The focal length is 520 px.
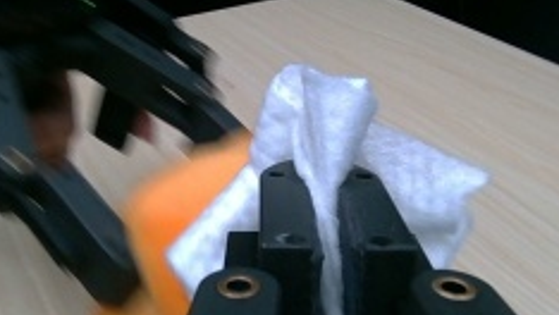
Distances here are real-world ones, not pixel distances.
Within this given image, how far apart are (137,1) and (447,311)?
17.7 cm

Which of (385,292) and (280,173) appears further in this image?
(280,173)

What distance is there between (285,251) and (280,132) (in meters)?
0.04

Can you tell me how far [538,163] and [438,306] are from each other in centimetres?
37.3

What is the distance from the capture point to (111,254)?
0.418 ft

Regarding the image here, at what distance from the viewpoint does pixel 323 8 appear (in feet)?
2.10

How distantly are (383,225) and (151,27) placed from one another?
151 millimetres

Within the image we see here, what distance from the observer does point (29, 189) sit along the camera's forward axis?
5.35 inches

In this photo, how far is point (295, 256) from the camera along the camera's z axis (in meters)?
0.07

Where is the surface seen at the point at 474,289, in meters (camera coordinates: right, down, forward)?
(0.025, 0.017, 0.068)

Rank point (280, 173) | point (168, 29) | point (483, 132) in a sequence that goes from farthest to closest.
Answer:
point (483, 132)
point (168, 29)
point (280, 173)

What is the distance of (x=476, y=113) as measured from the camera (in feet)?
1.48

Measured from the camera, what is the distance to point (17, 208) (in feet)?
0.46

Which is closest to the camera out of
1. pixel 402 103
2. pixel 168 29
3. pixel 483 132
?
pixel 168 29

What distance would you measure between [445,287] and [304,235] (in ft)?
0.07

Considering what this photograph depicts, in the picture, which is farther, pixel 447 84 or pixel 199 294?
pixel 447 84

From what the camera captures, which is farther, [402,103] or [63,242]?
[402,103]

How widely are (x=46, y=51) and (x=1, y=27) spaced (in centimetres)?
2.0

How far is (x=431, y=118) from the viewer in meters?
0.44

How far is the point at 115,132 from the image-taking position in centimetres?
22.6

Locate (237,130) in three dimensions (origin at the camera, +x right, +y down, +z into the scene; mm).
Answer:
(-14, -9, 177)

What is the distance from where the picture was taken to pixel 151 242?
130 millimetres

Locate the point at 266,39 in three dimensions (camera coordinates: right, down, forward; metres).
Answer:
(-0.014, -0.126, 0.554)
